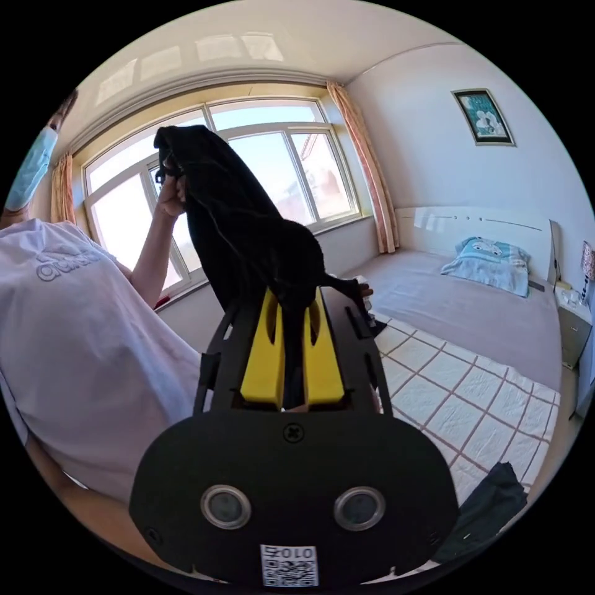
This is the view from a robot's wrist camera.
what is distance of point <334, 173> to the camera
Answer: 1.8 meters
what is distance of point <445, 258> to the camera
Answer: 1.4 meters
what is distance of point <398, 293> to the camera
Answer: 1.2 meters
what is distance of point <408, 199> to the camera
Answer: 1.6 meters
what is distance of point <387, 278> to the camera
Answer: 1.4 meters
